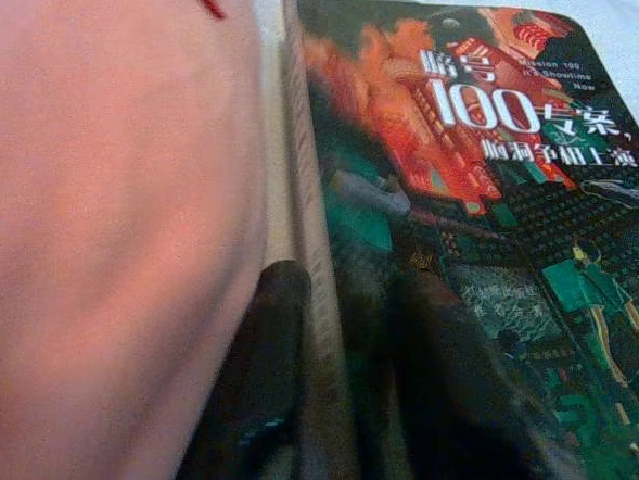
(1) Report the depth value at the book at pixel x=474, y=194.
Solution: Approximately 4.9 inches.
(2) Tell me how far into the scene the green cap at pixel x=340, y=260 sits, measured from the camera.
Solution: Green cap not found.
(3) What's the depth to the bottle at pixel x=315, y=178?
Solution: Not visible.
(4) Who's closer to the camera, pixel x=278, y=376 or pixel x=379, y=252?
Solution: Pixel x=278, y=376.
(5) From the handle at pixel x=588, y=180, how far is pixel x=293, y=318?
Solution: Not in frame.
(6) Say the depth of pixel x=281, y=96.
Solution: Approximately 5.6 inches.
